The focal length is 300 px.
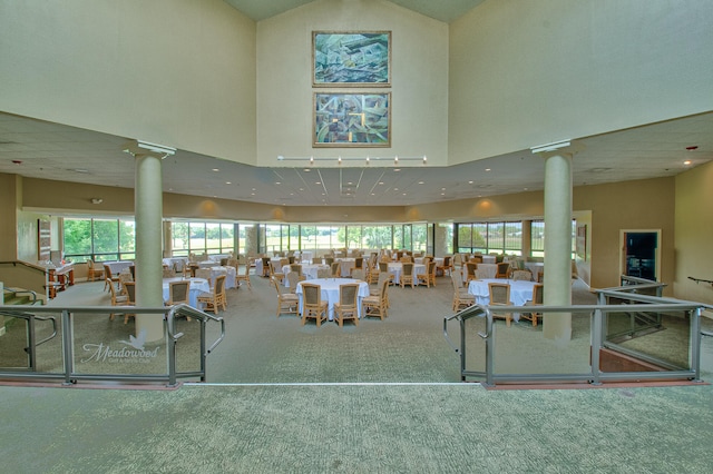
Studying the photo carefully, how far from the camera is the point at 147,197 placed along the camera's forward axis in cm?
575

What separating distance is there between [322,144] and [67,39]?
4.45 meters

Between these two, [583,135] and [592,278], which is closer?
[583,135]

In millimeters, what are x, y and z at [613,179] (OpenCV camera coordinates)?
(8189, -1830, 9711)

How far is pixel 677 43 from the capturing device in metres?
4.21

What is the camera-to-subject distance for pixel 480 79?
654 centimetres

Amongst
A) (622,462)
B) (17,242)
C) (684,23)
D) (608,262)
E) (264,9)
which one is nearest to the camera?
(622,462)

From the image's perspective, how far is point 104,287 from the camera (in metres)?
11.6

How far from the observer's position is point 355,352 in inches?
208

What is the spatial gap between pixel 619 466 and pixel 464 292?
7.50 meters

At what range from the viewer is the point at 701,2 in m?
4.05

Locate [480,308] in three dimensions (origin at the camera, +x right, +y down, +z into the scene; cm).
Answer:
(134, 77, 328)

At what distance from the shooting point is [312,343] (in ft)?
18.7

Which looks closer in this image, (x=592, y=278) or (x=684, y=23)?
(x=684, y=23)

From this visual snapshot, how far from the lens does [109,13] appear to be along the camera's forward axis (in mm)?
4840

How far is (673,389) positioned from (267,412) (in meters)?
4.12

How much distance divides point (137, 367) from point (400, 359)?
3.67m

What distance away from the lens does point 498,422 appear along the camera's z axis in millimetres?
2586

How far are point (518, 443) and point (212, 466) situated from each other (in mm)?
2241

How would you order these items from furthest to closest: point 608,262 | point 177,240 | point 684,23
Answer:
point 177,240 > point 608,262 > point 684,23

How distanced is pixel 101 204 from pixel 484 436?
13.3 meters

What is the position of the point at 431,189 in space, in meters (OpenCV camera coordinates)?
(2.93, -1.84, 11.86)

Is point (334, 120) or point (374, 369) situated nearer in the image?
point (374, 369)
